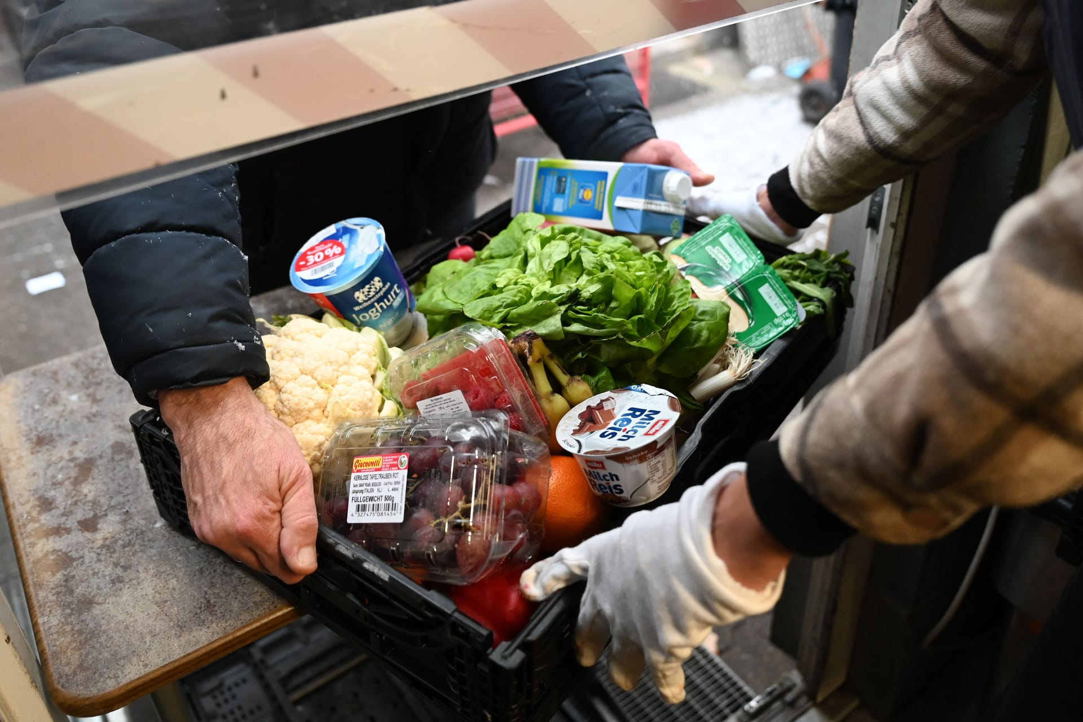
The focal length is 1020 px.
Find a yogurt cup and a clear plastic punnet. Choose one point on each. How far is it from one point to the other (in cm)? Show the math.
Yogurt cup: at (356, 277), depth: about 93.3 cm
Clear plastic punnet: at (436, 494), depth: about 79.6 cm
Gap in the image plane: about 20.1 cm
Depth gap = 93.3 - 79.6 = 13.7 cm
Straight-line distance = sqrt(gap in the image plane^2 + depth gap^2) = sqrt(20.1^2 + 13.7^2) = 24.3 cm
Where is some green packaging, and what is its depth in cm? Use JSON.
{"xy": [738, 281], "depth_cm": 100.6}
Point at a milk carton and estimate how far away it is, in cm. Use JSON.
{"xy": [602, 195], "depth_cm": 107.4}
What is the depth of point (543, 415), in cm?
89.7
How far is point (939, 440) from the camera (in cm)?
59.1
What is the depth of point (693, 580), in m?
0.684
